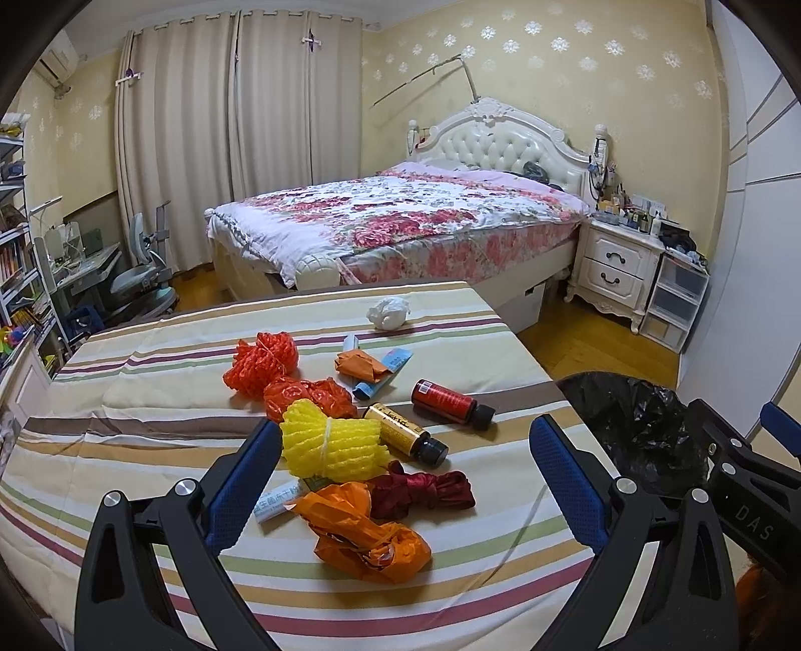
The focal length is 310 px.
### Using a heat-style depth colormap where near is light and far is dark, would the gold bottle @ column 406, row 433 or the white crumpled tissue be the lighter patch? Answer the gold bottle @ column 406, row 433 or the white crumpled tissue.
the gold bottle

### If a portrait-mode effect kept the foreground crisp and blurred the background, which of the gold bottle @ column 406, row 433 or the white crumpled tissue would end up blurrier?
the white crumpled tissue

